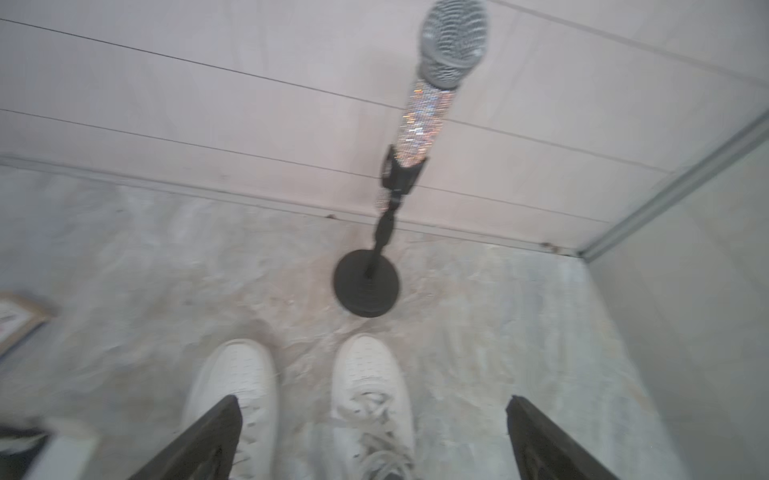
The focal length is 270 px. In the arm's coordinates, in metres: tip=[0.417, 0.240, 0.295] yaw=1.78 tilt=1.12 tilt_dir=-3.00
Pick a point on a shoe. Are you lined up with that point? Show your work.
Shoe: at (372, 422)
Spot straight below the gripper: (339, 453)
Error right in the picture ≈ 0.033 m
Error up in the picture ≈ 0.027 m
Picture right, in the arm's axes = (cos(yaw), sin(yaw)) = (cos(1.78), sin(1.78)) = (-0.208, 0.978)
Picture up, in the arm's axes = (-sin(yaw), cos(yaw)) = (-0.978, -0.208)
Move = error right · picture right + error up · picture up = 0.033 · (-0.208, 0.978) + 0.027 · (-0.978, -0.208) = (-0.033, 0.027) m
Target = tip + move = (0.417, 0.240) + (-0.033, 0.027) = (0.384, 0.267) m
Distance to move = √((-0.033)² + 0.027²) = 0.043 m
Lined up (within 0.02 m)? 0.043 ≥ 0.02, so no
